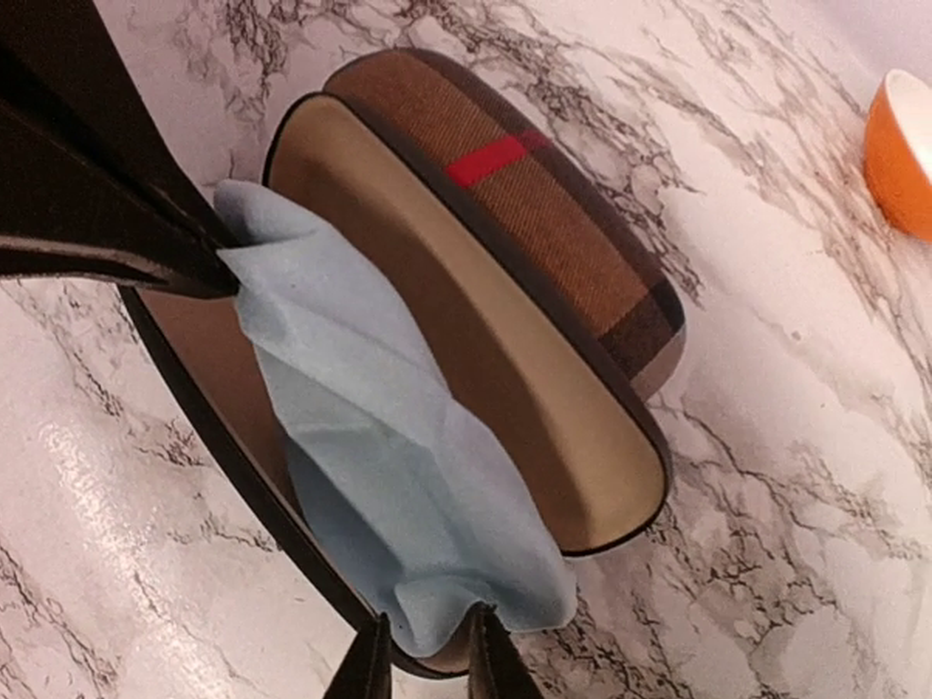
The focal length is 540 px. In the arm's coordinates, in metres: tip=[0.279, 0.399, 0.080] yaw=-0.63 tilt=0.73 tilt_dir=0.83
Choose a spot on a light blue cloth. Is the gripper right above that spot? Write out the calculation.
Light blue cloth: pixel (414, 496)
Going straight down, the gripper lands at: (421, 621)
Error right in the image ≈ -0.002 m
Error up in the image ≈ 0.028 m
Image right, in the arm's axes = (cos(yaw), sin(yaw)) = (cos(-0.63), sin(-0.63)) = (0.808, -0.589)
Image up, in the arm's axes = (-sin(yaw), cos(yaw)) = (0.589, 0.808)
Move = error right · image right + error up · image up = -0.002 · (0.808, -0.589) + 0.028 · (0.589, 0.808) = (0.015, 0.024) m
Goal = tip + move = (0.279, 0.399) + (0.015, 0.024) = (0.294, 0.423) m
Length of the move = √(0.015² + 0.024²) = 0.028 m
Lined up (within 0.02 m)? 0.028 ≥ 0.02, so no
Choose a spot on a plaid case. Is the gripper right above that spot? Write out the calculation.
Plaid case: pixel (500, 161)
Going straight down, the gripper lands at: (421, 621)
Error right in the image ≈ 0.028 m
Error up in the image ≈ 0.129 m
Image right, in the arm's axes = (cos(yaw), sin(yaw)) = (cos(-0.63), sin(-0.63)) = (0.808, -0.589)
Image up, in the arm's axes = (-sin(yaw), cos(yaw)) = (0.589, 0.808)
Move = error right · image right + error up · image up = 0.028 · (0.808, -0.589) + 0.129 · (0.589, 0.808) = (0.099, 0.088) m
Goal = tip + move = (0.279, 0.399) + (0.099, 0.088) = (0.378, 0.487) m
Length of the move = √(0.099² + 0.088²) = 0.132 m
Lined up (within 0.02 m)? 0.132 ≥ 0.02, so no
